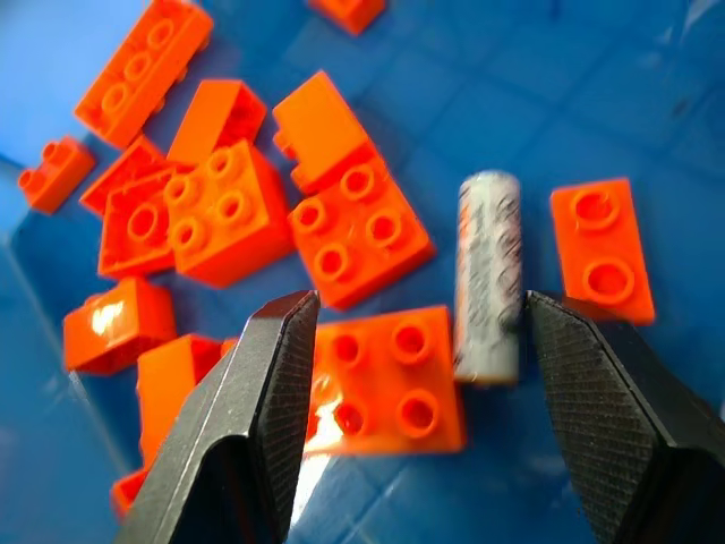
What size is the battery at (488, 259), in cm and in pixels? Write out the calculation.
Real size ≈ 4.9 cm
Edge pixels: (486, 383), (491, 171)
Size in the image = √((491 - 486)² + (383 - 171)²) = 212 px
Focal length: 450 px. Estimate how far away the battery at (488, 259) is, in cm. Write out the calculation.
Distance = focal length × real size / size in the image = 450 × 4.9 / 212 = 10.4 cm
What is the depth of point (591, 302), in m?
0.087
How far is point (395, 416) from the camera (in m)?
0.094
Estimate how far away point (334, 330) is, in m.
0.105
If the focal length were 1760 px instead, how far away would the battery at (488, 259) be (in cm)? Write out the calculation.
Distance = focal length × real size / size in the image = 1760 × 4.9 / 212 = 40.7 cm
